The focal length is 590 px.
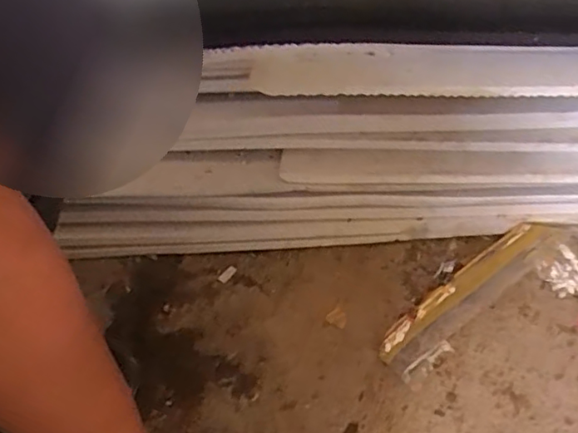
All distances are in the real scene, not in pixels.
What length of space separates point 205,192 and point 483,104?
1.023 feet

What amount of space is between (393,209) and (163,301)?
0.271m

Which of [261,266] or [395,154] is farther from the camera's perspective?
[261,266]

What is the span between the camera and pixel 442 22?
501mm

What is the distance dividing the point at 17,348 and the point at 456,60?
0.424 meters

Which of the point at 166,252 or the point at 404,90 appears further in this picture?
the point at 166,252

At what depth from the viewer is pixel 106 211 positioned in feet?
2.195

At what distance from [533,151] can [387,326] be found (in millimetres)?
237

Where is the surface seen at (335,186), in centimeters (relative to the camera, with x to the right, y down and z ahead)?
(5.0, -3.2, 62.4)

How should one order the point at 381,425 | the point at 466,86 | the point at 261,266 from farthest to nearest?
the point at 261,266
the point at 381,425
the point at 466,86

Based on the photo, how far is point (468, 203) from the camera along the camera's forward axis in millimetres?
626

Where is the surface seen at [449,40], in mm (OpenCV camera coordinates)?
(144, -158, 516)

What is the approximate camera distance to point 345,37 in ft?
1.743

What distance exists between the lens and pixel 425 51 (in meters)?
0.527

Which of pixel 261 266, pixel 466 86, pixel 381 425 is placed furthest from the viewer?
pixel 261 266

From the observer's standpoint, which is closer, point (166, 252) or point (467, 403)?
point (467, 403)

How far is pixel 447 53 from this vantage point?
529mm

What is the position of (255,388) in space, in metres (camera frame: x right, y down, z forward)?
(-0.033, 0.173, 0.598)

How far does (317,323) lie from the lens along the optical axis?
24.49 inches

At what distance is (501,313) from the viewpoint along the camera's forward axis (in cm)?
60.2

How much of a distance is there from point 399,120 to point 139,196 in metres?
0.297

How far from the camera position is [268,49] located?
1.773ft

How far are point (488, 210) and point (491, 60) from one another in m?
0.174
